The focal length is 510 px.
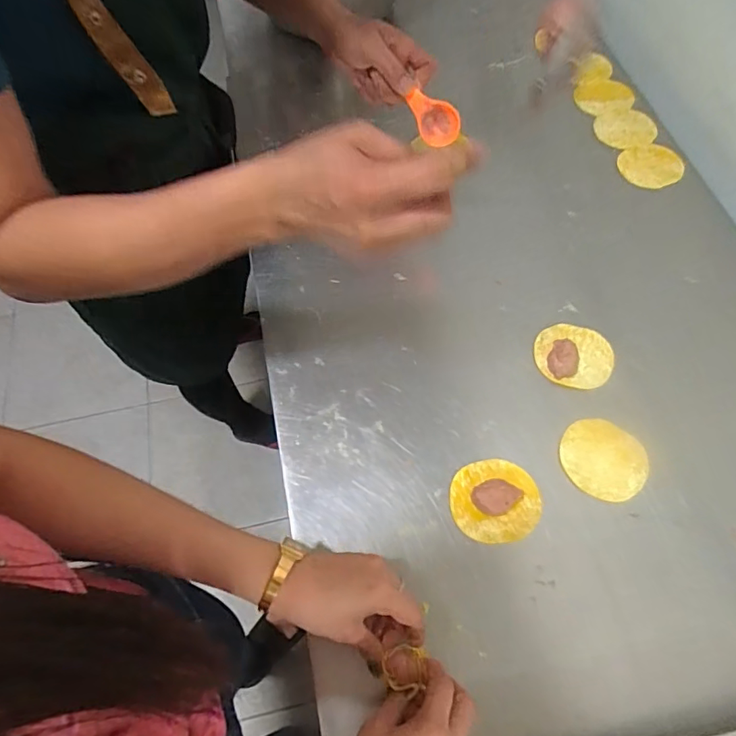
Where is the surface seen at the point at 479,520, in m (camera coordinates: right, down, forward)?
(0.107, 0.146, 0.483)

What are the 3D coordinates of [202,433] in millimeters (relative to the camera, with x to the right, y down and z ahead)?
(-440, 175, 1363)

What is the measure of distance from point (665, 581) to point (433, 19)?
3.313ft

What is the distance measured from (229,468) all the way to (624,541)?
1059 millimetres

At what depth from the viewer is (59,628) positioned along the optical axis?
0.19 metres

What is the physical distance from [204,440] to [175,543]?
1034mm

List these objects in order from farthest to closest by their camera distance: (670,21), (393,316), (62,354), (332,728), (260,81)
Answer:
(62,354) > (670,21) > (260,81) > (393,316) > (332,728)

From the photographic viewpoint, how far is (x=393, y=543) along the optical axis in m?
0.48

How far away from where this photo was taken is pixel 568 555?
46.6 centimetres

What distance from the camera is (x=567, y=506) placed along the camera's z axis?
48.6 cm

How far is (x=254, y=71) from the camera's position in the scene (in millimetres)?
825

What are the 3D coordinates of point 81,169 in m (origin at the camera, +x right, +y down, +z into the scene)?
(-0.280, -0.194, 0.504)

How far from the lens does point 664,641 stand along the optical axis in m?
0.43

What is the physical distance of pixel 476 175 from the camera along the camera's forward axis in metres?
0.64

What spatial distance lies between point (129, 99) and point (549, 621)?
1.903ft

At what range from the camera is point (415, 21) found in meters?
0.97

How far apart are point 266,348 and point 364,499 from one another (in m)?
0.20

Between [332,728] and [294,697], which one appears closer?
[332,728]

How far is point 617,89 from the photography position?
739 millimetres

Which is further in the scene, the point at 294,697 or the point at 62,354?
the point at 62,354

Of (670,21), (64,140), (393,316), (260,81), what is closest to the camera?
(64,140)

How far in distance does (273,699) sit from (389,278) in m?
0.99

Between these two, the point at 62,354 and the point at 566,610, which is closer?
the point at 566,610
